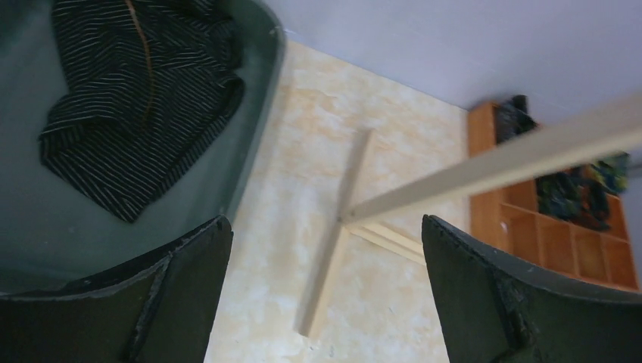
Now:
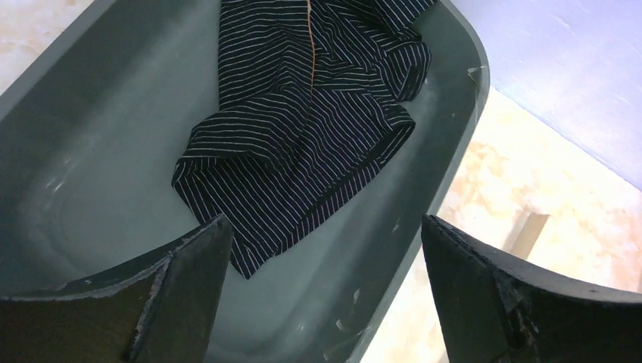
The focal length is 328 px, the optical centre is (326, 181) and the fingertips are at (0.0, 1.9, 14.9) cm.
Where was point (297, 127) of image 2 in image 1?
[141, 97]
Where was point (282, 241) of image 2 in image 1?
[155, 189]
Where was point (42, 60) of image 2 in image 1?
out of view
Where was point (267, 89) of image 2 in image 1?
[106, 72]
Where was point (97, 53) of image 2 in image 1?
out of view
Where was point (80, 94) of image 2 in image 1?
out of view
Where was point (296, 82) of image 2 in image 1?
[131, 64]
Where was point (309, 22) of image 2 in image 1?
[136, 21]
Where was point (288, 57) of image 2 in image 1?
[119, 47]
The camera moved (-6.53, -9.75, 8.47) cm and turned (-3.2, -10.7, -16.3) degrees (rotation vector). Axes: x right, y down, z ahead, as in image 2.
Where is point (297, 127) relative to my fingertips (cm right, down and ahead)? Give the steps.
Match in image 1: (141, 97)
Lens distortion: small
Without the rotation = (141, 97) rotated by (3.2, 10.7, 16.3) degrees = (242, 47)
Parallax in y = 47 − 127 = -80 px
Pixels from centre = 47 − 181 = -134 px
Depth = (focal length × move down − pixels from centre × move ahead) ÷ parallax = (328 × (-9.75) − (-134) × 8.47) ÷ (-80) = (-3198 − (-1134.98)) ÷ (-80) = -2063.02 ÷ (-80) = 25.8 cm
Right of the camera = (x − centre x) × depth ÷ focal length = (297 − 326) × 25.8 ÷ 328 = -2.3 cm
Down from the camera = (y − centre y) × depth ÷ focal length = (127 − 181) × 25.8 ÷ 328 = -4.2 cm
Offset = (right, down, depth) − fingertips = (-2.3, -4.2, 25.8) − (0.0, 1.9, 14.9) = (-2.3, -6.1, 10.9) cm
Between the fingers? no
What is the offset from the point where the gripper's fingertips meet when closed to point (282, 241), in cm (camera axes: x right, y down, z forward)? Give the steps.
Match in image 1: (155, 189)
Lens distortion: small
Without the rotation = (155, 189) rotated by (3.2, 10.7, 16.3) degrees = (232, 134)
Parallax in y = 134 − 241 = -107 px
Pixels from centre = 134 − 181 = -47 px
Depth = (focal length × move down − pixels from centre × move ahead) ÷ parallax = (328 × (-9.75) − (-47) × 8.47) ÷ (-107) = (-3198 − (-398.09)) ÷ (-107) = -2799.91 ÷ (-107) = 26.2 cm
Right of the camera = (x − centre x) × depth ÷ focal length = (282 − 326) × 26.2 ÷ 328 = -3.5 cm
Down from the camera = (y − centre y) × depth ÷ focal length = (241 − 181) × 26.2 ÷ 328 = 4.8 cm
Offset = (right, down, depth) − fingertips = (-3.5, 4.8, 26.2) − (0.0, 1.9, 14.9) = (-3.5, 2.9, 11.3) cm
Between the fingers? no
